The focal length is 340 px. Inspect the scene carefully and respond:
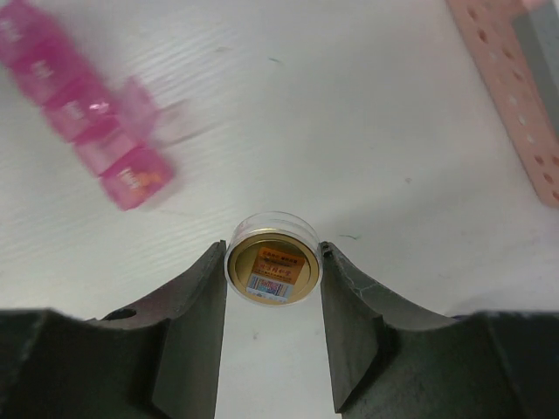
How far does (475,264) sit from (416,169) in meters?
0.09

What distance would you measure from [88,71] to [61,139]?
54mm

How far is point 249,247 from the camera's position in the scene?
0.427ft

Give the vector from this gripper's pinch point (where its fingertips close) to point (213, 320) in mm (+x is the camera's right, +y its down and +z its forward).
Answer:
(-20, 19, -39)

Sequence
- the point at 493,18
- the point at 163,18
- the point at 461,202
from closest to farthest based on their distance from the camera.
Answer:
the point at 493,18, the point at 163,18, the point at 461,202

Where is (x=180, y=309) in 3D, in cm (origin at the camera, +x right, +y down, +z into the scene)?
(-2.3, 2.3, 7.8)

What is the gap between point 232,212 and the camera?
0.25 m

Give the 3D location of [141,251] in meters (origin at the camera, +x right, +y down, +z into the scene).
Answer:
(-0.106, 0.032, 0.261)

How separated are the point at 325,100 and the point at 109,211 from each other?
178mm

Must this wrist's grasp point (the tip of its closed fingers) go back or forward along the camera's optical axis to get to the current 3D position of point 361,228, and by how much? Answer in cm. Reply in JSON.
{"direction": "forward", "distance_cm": 10.7}

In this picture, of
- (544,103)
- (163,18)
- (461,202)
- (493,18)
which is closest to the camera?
(544,103)

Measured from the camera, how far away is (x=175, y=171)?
0.25 metres

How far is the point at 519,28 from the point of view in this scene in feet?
0.52

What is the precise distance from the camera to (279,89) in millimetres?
236

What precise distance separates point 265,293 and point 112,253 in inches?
6.78

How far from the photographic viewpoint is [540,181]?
0.768 ft

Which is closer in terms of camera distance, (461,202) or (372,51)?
(372,51)

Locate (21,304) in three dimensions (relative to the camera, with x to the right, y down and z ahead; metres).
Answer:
(-0.207, 0.075, 0.270)

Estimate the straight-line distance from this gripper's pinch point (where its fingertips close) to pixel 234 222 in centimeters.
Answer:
11.1

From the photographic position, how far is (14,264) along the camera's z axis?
0.26 meters

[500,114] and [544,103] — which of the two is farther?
[500,114]

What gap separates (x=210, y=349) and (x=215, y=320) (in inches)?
0.40

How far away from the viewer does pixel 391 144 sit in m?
0.24

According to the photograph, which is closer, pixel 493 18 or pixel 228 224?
pixel 493 18

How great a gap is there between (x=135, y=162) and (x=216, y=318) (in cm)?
14.8

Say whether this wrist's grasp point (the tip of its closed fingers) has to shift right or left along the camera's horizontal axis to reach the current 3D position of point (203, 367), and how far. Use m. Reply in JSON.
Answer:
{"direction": "left", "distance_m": 0.020}

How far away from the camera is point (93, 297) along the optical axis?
268 millimetres
